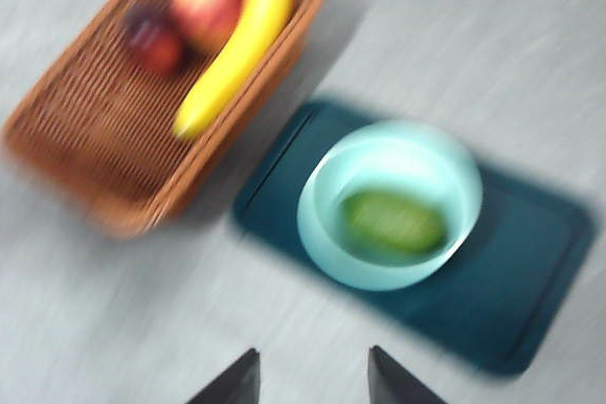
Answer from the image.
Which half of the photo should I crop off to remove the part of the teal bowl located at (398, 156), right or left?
Right.
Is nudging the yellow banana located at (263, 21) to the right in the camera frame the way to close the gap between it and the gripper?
Yes.
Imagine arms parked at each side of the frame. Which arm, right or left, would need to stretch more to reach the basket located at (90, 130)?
Right.
